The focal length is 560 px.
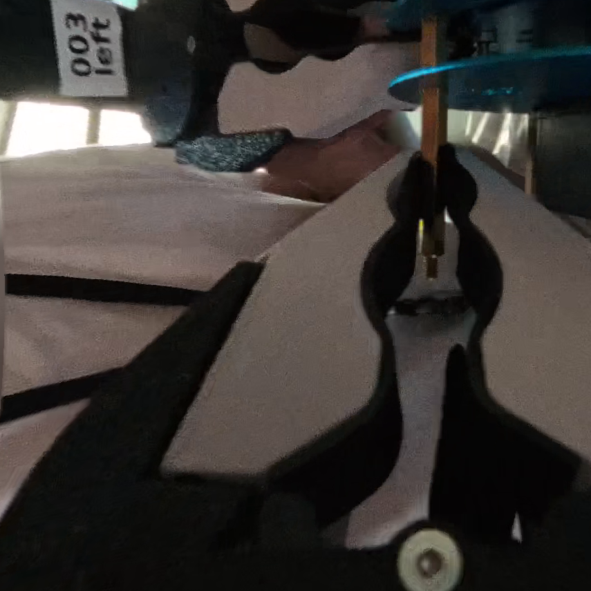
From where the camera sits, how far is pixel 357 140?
33.1 cm

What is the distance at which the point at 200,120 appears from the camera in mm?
218

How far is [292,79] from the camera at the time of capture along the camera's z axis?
0.569 feet

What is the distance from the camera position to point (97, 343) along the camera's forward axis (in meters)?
0.342

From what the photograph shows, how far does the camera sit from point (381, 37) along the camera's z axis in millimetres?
142

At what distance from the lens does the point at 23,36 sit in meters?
0.209

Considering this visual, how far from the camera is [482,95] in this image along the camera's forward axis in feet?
0.404

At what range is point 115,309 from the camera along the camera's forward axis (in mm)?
355

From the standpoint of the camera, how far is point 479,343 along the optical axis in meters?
0.077
